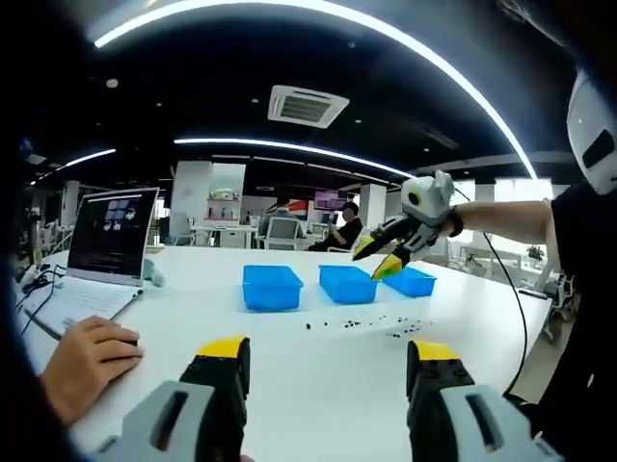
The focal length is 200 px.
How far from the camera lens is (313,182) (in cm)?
481.5

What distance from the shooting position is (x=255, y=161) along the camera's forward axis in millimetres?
4466

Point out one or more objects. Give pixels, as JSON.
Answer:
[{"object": "open laptop", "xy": [106, 236]}]

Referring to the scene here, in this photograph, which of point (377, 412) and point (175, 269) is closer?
point (377, 412)

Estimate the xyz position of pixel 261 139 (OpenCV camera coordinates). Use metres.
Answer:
(-1.161, -2.081, 3.329)

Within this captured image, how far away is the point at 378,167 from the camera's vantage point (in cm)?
444.8

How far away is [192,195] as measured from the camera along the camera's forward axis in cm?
399.1

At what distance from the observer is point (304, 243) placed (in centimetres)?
321.4

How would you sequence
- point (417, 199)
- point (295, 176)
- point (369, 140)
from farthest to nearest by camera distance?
1. point (295, 176)
2. point (369, 140)
3. point (417, 199)

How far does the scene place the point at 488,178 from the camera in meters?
3.14

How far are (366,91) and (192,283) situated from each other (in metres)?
2.54

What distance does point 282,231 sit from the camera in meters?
2.81

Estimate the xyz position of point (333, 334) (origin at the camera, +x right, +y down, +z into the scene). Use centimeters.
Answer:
(1.7, 14.1, 31.2)

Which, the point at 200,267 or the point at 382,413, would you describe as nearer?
the point at 382,413

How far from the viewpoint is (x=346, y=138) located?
3173mm

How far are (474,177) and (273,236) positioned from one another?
4361 mm

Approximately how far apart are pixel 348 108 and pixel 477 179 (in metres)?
3.36

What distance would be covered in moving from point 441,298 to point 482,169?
412.8 cm
